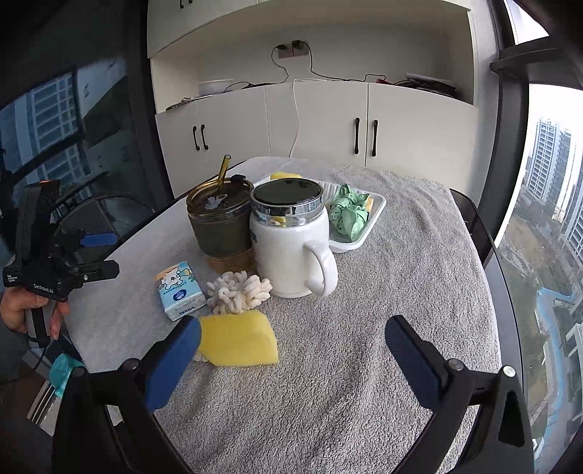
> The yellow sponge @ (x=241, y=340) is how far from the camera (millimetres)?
About 172 mm.
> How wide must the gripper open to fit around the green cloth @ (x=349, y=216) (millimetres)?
Approximately 63 mm.
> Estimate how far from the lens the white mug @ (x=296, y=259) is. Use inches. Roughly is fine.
Around 9 in.
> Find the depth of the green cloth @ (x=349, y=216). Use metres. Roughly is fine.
Close to 0.32 m.
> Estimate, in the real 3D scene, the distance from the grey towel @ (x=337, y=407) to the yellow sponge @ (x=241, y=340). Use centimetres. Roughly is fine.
Roughly 10 cm in a straight line.
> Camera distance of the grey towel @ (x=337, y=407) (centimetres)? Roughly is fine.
The camera is 16 cm from the grey towel @ (x=337, y=407).
